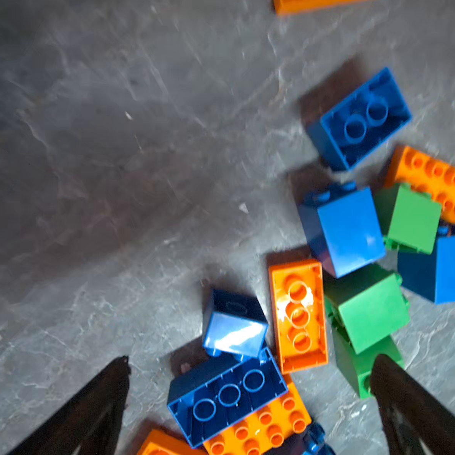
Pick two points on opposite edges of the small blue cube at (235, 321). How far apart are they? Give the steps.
Physical span: about 3.5 cm
Edges: (234, 354), (236, 292)
Span in pixels = sqrt((236 - 234)^2 + (354 - 292)^2) = 62 px
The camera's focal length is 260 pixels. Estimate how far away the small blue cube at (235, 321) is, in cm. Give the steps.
Distance from the camera = focal length * physical span / span in pixels = 260 * 3.5 / 62 = 14.7 cm
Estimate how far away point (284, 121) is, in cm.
15.9
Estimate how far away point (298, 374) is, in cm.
18.2
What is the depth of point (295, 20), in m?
0.152
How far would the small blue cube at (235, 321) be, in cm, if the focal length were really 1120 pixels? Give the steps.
Distance from the camera = focal length * physical span / span in pixels = 1120 * 3.5 / 62 = 63.2 cm
